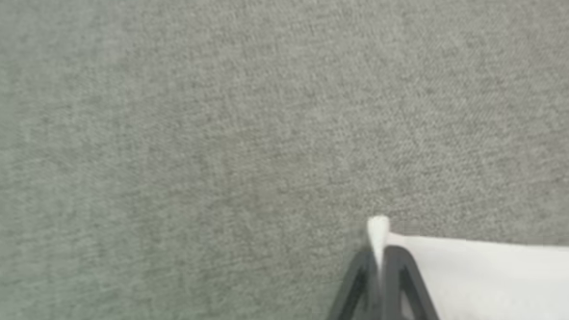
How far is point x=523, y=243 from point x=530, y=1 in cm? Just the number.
7.8
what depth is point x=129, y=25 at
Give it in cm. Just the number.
14.1
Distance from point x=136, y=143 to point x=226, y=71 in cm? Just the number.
2.9
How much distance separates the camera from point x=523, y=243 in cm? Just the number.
9.6
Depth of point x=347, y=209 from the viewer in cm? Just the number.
10.5
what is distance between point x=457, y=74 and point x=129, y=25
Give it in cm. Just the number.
8.8
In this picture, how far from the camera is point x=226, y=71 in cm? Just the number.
12.8
